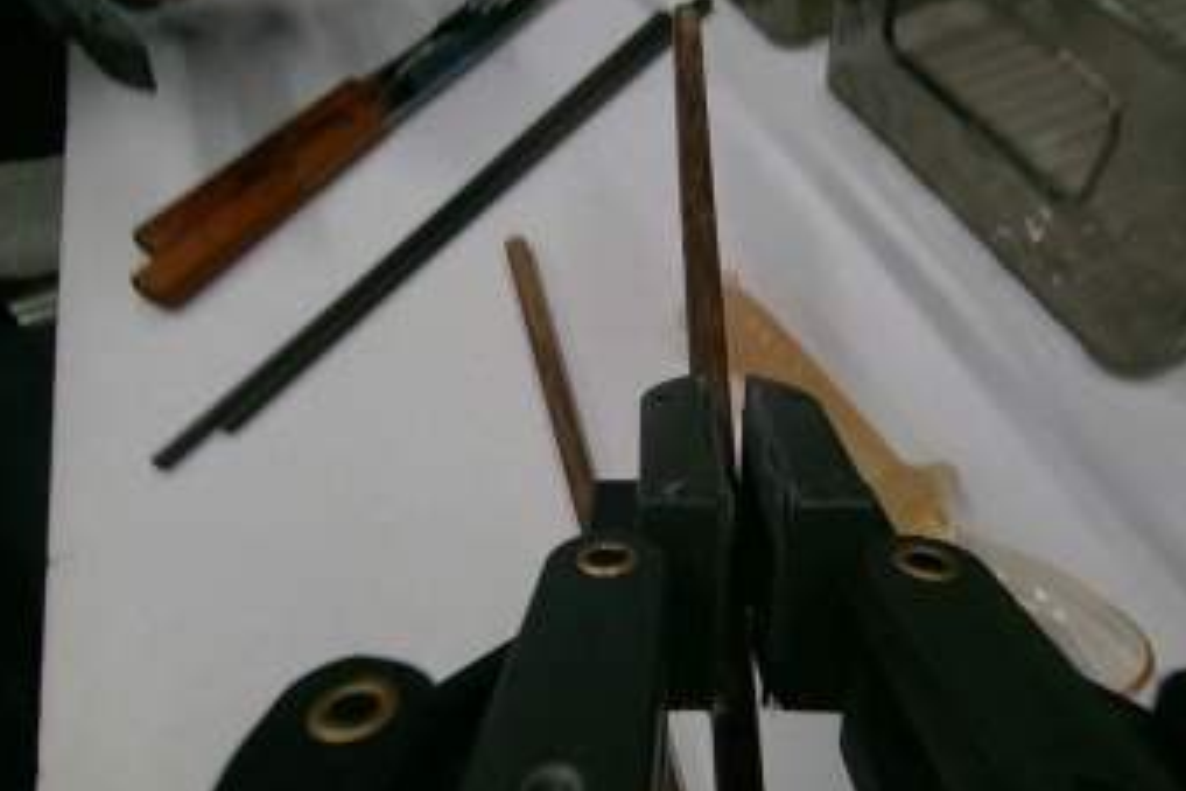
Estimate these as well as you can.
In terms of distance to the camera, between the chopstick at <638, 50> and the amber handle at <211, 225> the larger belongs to the chopstick.
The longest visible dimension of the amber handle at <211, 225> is 11 cm.
